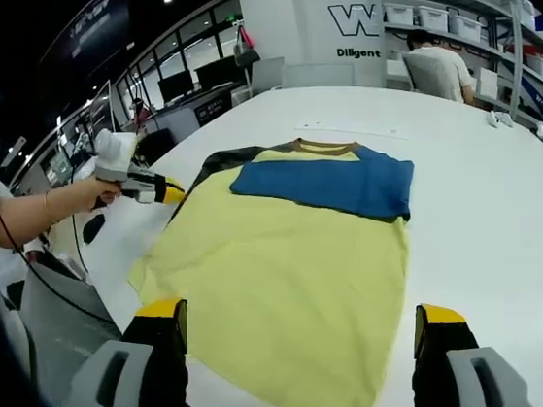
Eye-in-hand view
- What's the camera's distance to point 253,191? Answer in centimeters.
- 33.3 cm
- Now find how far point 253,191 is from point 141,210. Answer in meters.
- 0.290 m
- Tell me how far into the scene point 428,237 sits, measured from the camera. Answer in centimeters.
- 19.4 cm
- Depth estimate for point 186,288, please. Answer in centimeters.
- 22.8 cm
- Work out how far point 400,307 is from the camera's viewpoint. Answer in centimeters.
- 14.9 cm
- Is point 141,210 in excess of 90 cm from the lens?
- nope
